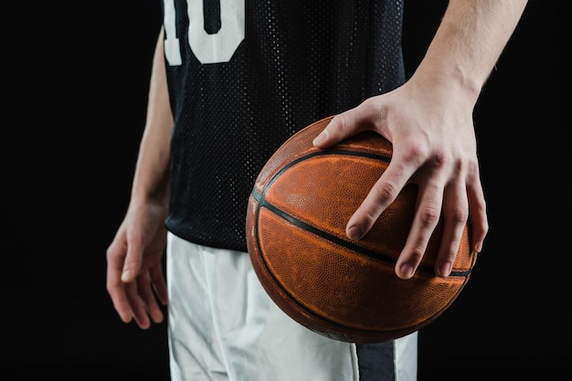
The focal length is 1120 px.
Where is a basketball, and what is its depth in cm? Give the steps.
Position in the image: (326, 250)
Opposite edges: (270, 159), (418, 329)
Size in pixels = √((418 − 270)² + (329 − 159)²) = 225 px
Physical size ≈ 23.8 cm
Distance from the camera = focal length × physical size / size in pixels = 1120 × 23.8 / 225 = 118.5 cm
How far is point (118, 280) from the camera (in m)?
1.726
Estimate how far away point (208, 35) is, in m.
1.453
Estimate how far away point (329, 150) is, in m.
1.190
